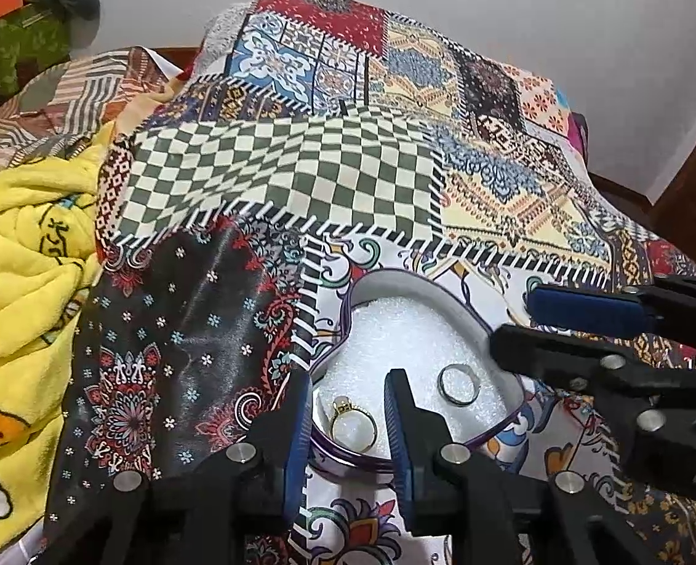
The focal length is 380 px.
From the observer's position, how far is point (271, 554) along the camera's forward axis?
0.135 metres

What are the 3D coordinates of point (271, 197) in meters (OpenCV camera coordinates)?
(-0.046, -0.051, 0.219)

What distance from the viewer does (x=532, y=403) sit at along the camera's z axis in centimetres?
19.1

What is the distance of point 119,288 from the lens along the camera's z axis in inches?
8.34

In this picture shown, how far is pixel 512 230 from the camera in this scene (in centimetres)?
25.9

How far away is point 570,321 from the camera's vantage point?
0.152 metres

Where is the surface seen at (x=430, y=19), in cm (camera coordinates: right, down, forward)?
(30.4, -97.8, 113.6)

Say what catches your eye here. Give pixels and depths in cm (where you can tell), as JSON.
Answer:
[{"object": "heart-shaped box", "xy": [399, 292], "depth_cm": 18.4}, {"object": "plain silver ring", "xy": [458, 383]}, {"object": "patchwork bedspread", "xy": [288, 179], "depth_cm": 22.7}, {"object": "pale stone", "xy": [352, 423], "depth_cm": 14.4}]

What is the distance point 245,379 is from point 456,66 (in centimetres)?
67.0

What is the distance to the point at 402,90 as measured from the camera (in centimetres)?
52.9

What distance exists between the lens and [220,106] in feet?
1.297

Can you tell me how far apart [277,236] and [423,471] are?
0.174m

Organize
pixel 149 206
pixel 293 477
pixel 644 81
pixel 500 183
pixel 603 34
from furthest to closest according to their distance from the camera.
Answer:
pixel 644 81 → pixel 603 34 → pixel 500 183 → pixel 149 206 → pixel 293 477

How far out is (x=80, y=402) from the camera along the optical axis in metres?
0.204

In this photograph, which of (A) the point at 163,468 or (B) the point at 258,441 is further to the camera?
(A) the point at 163,468

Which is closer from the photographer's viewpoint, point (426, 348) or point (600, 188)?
point (426, 348)

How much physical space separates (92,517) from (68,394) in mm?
215

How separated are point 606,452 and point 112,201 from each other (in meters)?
0.426
